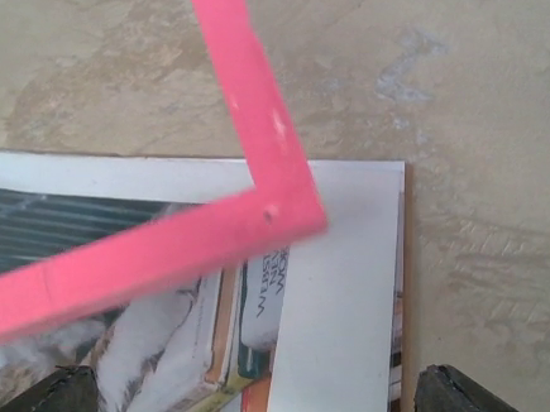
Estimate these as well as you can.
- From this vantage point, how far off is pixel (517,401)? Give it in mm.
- About 205 millimetres.
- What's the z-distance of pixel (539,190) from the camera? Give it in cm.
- About 24.9 centimetres.
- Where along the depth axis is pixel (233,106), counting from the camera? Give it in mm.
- About 182 millimetres.
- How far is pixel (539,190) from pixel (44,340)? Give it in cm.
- About 25.6 centimetres.
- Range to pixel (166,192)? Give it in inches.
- About 10.6 inches.
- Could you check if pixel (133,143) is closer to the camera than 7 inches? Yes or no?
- No.
